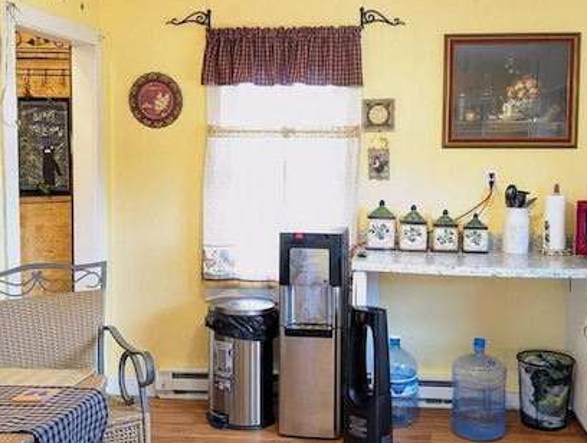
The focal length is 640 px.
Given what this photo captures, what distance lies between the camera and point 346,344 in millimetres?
3204

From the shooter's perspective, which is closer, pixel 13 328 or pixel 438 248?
pixel 13 328

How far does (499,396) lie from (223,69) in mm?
2317

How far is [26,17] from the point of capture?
303 cm

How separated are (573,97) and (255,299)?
6.64 feet

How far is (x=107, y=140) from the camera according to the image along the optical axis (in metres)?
3.79

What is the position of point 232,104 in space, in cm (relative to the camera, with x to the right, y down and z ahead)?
(-34, -66, 362)

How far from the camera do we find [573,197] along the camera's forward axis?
11.2 ft

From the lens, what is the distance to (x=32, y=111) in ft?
14.9

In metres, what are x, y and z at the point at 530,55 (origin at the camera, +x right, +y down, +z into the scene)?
(1.28, -0.90, 3.38)

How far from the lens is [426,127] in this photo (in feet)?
11.5

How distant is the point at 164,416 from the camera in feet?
11.7

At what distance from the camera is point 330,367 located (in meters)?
3.20

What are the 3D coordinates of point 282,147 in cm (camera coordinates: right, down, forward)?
(-6, -41, 357)

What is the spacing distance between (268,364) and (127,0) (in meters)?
2.21

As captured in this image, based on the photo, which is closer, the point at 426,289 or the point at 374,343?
the point at 374,343

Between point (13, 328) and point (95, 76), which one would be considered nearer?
point (13, 328)

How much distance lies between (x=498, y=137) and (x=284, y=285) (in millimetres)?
1416

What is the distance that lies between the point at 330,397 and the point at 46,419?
169 cm

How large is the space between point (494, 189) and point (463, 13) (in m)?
0.98

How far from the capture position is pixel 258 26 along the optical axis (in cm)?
361
